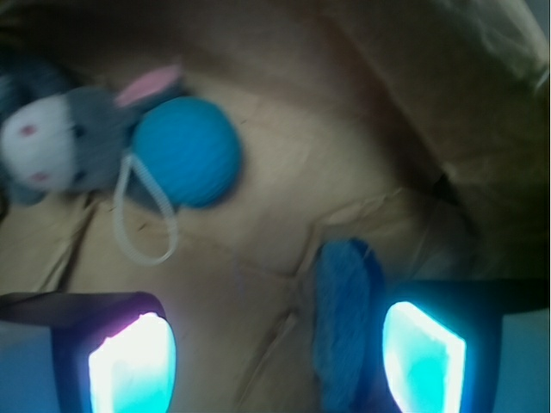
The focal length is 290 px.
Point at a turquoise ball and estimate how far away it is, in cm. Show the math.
Location: (186, 144)
Endpoints: (154, 177), (229, 121)
Span in the image = √((229 − 154)² + (177 − 121)²) = 94 px
Actual span ≈ 3.3 cm
Distance = focal length × actual span / span in the image = 290 × 3.3 / 94 = 10.2 cm
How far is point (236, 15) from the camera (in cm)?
10.3
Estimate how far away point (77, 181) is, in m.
0.10
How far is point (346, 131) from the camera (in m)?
0.13
